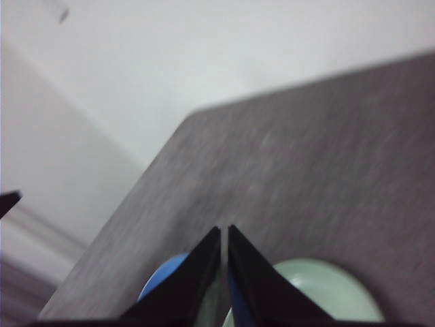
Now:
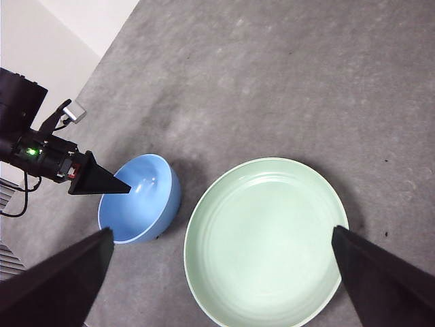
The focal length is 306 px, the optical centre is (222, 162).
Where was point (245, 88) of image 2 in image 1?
[274, 194]
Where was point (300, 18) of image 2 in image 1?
[318, 135]
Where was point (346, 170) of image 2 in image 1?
[377, 274]
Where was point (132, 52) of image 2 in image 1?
[173, 164]
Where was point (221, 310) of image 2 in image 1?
out of view
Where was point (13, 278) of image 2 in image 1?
on the gripper
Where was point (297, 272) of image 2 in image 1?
out of view
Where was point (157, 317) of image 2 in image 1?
out of view
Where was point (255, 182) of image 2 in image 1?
hidden
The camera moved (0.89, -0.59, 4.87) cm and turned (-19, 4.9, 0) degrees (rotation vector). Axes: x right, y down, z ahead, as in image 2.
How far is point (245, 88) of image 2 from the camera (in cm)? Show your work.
Match in image 1: (274, 194)
Lens distortion: small
Corrected for the turn = (274, 194) rotated by (19, -4.9, 0) degrees = (248, 91)
Shift in x = 248 - 245 = 3 px, too small to triangulate
Depth by eye ≈ 50.4 cm
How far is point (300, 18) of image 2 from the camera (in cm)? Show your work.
Match in image 1: (318, 135)
Lens distortion: small
Corrected for the turn = (318, 135) rotated by (19, -4.9, 0) degrees = (297, 27)
Shift in y = 27 - 18 = 9 px, too small to triangulate
Depth by eye ≈ 51.8 cm
